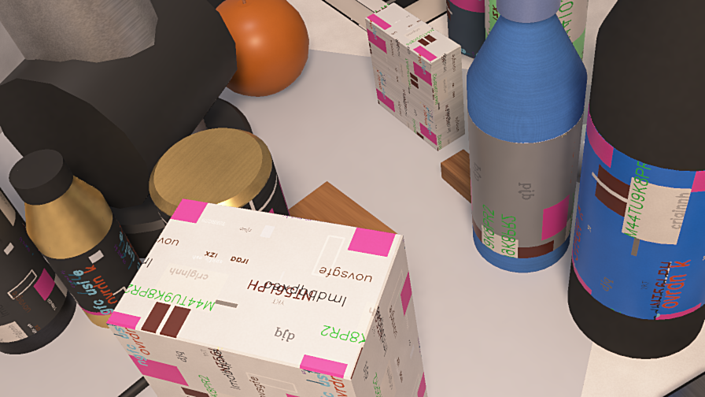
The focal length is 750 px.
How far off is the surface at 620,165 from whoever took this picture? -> 32.4cm
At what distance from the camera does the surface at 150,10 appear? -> 45.5cm
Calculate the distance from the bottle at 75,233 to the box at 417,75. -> 24.2cm
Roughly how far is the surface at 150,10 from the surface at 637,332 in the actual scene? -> 33.5cm
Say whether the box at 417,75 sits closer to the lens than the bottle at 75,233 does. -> No
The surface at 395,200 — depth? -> 52.2cm
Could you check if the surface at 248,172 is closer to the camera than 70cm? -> Yes
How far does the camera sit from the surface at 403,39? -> 50.9cm
